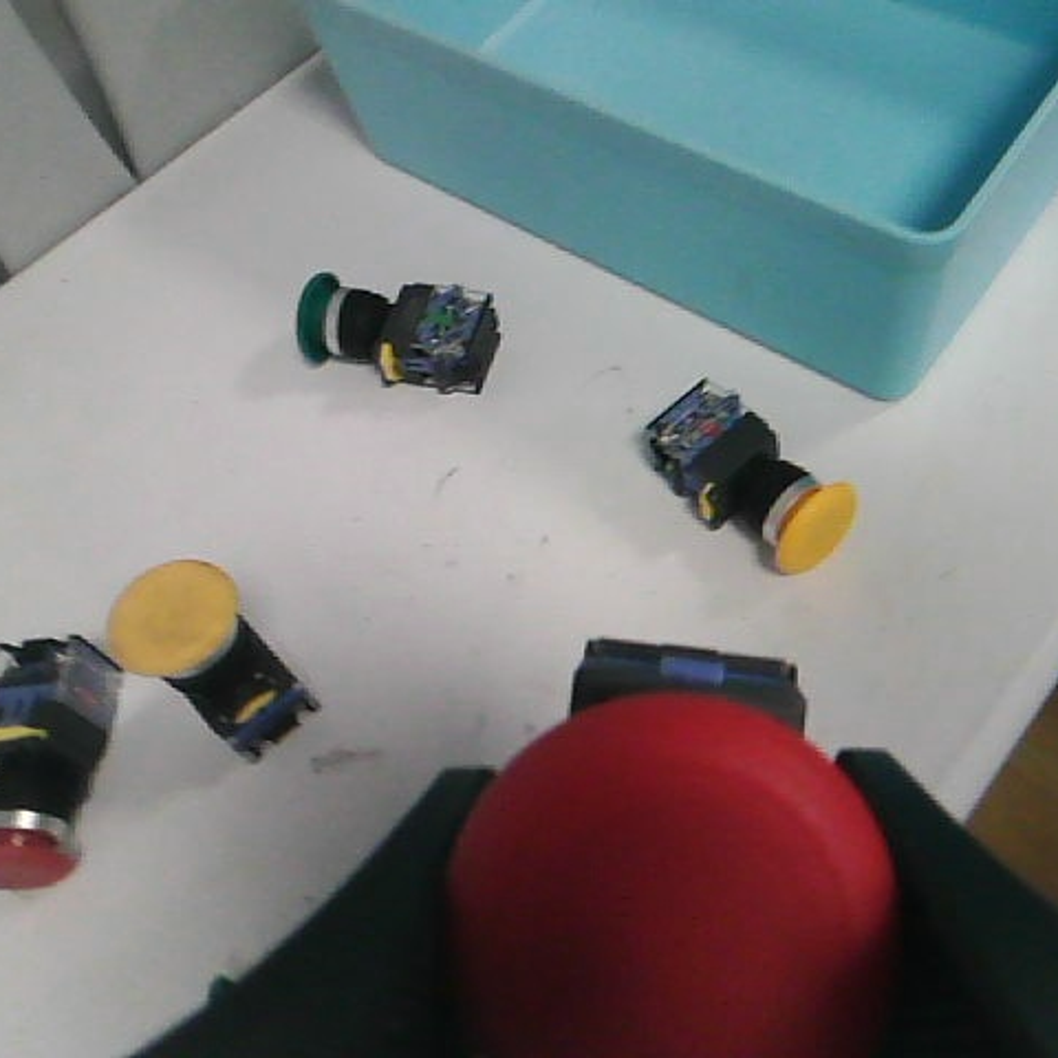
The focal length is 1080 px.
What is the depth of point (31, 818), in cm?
33.8
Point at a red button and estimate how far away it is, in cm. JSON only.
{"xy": [23, 858], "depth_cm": 33.4}
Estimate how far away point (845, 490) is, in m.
0.38
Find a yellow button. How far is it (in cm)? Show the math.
Position in the image: (175, 618)
Edges: (174, 563), (174, 675)
Size in the image = 675 - 563 = 112 px
Physical size ≈ 3.5 cm
Distance = focal length · physical size / size in the image = 1080 · 3.5 / 112 = 33.8 cm
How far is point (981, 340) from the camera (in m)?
0.45
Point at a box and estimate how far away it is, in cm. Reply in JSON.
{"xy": [724, 203], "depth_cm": 39.1}
